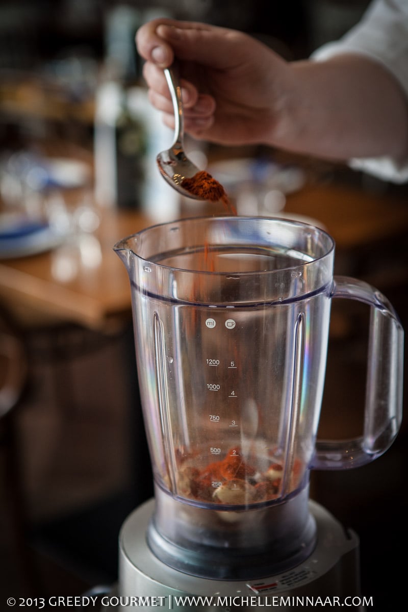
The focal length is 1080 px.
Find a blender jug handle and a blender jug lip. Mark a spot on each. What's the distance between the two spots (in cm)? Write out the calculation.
Blender jug handle: pixel (376, 383), depth ≈ 74.9 cm
Blender jug lip: pixel (223, 219), depth ≈ 76.7 cm
Difference in the image plane ≈ 15.7 cm
Depth difference = 76.7 − 74.9 = 1.8 cm
Straight-line distance = √(difference in the image plane² + depth difference²) = √(15.7² + 1.8²) = 15.8 cm
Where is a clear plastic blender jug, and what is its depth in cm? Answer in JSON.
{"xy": [246, 385], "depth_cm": 70.1}
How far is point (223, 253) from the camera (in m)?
0.780
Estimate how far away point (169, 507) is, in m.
0.737
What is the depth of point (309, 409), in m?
0.741
